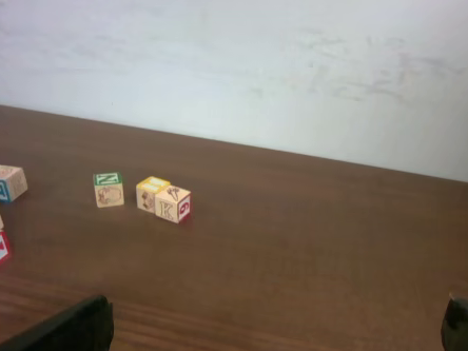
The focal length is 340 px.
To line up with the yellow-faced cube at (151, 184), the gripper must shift left.
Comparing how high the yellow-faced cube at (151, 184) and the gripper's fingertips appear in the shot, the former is higher.
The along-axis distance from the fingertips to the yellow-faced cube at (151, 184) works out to 11.8 in.
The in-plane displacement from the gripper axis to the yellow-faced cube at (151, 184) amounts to 5.9 in left and 3.7 in down.
